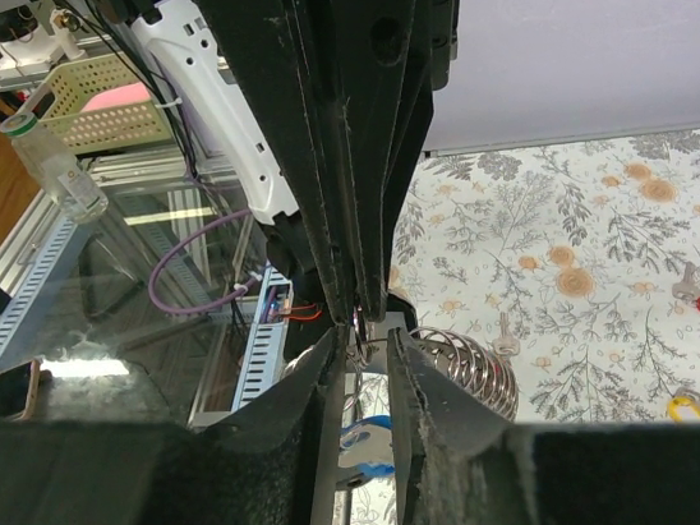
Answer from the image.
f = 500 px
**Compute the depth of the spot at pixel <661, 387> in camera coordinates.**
44.2 centimeters

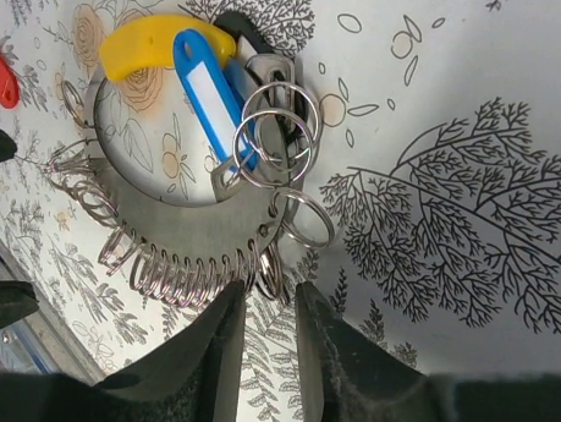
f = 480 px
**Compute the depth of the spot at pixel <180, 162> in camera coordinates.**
18.5 centimeters

